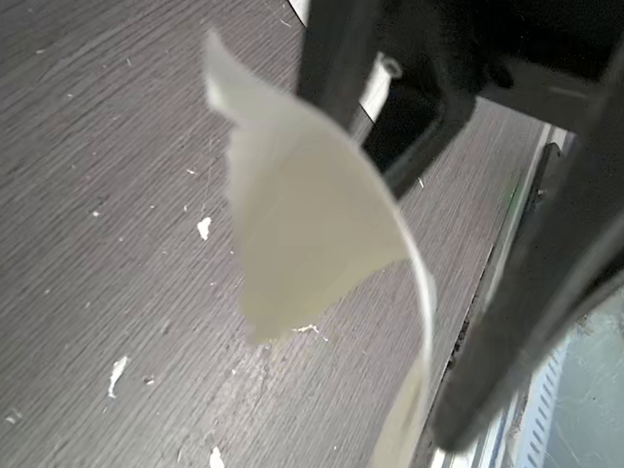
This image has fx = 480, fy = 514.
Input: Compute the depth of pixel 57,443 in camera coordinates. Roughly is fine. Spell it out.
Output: nineteen centimetres
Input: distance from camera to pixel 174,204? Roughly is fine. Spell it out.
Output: twenty-four centimetres
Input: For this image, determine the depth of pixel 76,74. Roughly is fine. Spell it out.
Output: twenty-three centimetres
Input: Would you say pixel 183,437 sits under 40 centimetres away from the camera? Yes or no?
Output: yes
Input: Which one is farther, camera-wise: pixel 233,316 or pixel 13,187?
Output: pixel 233,316
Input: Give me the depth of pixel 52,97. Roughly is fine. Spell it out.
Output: twenty-two centimetres
